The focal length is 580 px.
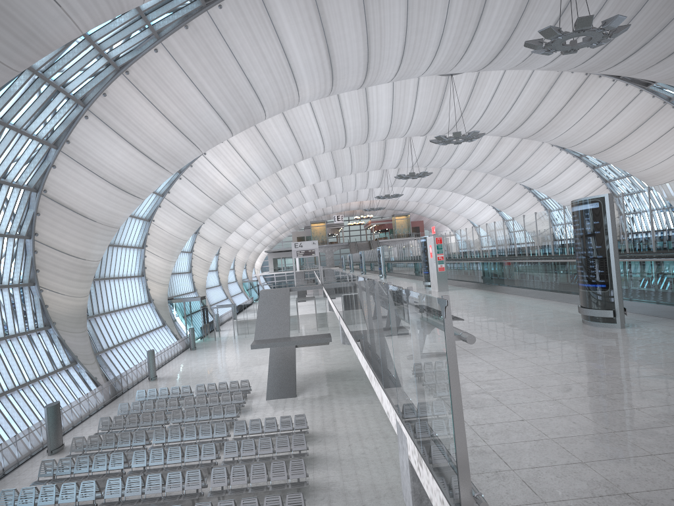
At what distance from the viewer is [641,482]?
9.90 feet

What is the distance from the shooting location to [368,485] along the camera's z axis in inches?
637

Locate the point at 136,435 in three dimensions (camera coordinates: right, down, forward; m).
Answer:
(-7.09, 6.43, 20.64)

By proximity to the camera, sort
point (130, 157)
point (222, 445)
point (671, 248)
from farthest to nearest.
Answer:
point (130, 157) > point (222, 445) > point (671, 248)

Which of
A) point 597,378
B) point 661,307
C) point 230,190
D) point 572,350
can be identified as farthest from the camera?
point 230,190

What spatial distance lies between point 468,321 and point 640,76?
33.2 meters

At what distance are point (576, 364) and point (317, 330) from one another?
48.3 metres

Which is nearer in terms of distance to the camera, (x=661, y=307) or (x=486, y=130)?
(x=661, y=307)

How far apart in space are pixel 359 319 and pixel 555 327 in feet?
10.2

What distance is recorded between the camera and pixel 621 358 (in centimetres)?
613

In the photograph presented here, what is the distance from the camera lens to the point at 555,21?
29500 millimetres

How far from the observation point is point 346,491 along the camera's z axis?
15.9 meters

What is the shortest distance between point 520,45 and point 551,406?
30825 mm

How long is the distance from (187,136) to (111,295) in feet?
48.2

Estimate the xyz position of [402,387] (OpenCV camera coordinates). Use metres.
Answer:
(0.49, 1.00, 4.33)

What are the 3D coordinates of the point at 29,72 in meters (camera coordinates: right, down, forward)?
(-10.91, -6.38, 20.70)

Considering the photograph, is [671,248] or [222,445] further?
[222,445]

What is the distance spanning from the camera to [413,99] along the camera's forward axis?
4533 centimetres

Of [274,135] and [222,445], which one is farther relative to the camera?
[274,135]

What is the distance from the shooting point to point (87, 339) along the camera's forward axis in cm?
3200

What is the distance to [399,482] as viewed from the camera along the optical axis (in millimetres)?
16163

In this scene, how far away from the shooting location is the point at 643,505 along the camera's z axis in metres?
2.77

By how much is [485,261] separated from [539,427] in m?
14.0
